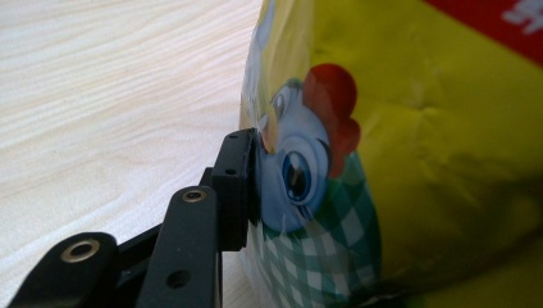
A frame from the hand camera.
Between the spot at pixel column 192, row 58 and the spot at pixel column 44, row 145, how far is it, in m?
0.109 metres
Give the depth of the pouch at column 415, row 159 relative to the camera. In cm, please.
4.7 centimetres
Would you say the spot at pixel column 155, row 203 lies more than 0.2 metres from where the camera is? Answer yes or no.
no
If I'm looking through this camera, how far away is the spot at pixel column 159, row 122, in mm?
167 millimetres
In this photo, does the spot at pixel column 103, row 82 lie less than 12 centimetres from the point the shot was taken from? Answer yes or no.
no
